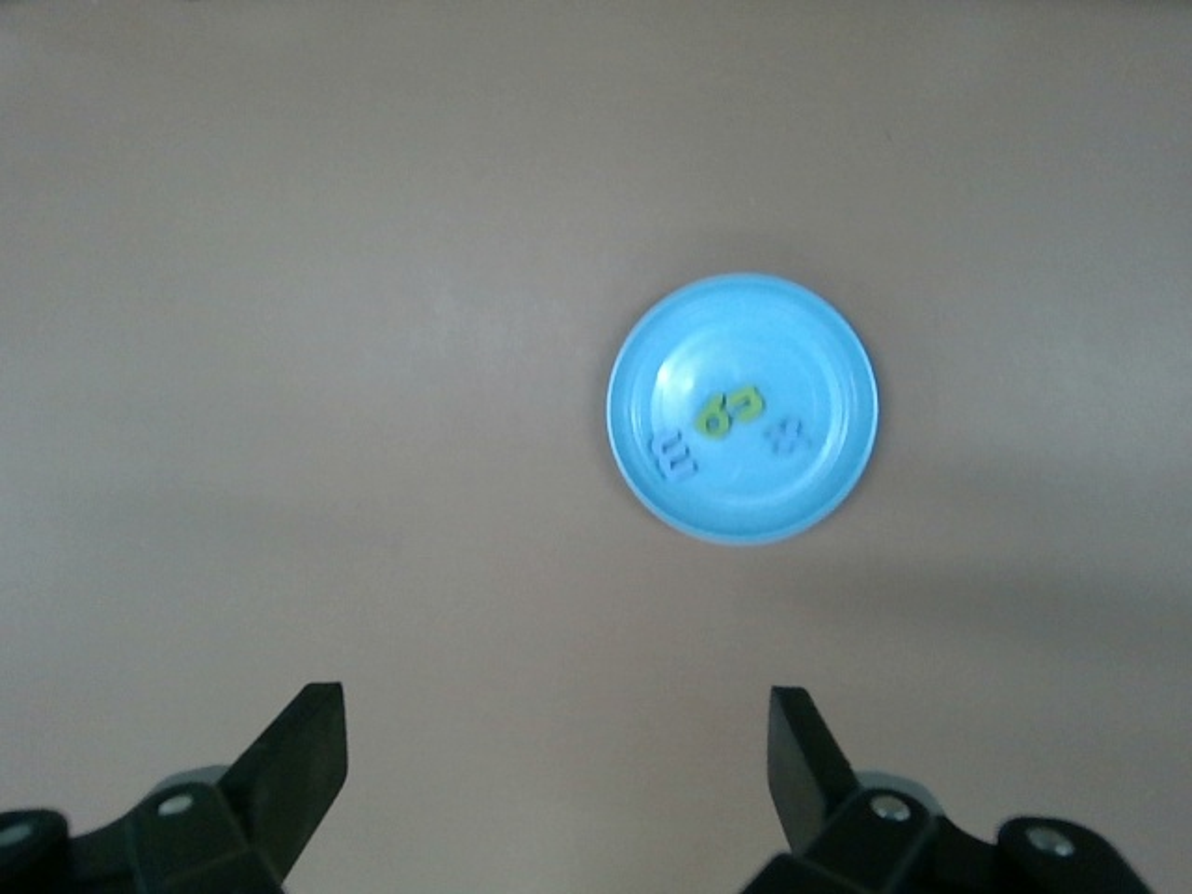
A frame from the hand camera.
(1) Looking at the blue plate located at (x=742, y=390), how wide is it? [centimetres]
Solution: 19.9 cm
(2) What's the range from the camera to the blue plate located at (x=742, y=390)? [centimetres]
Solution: 55.6 cm
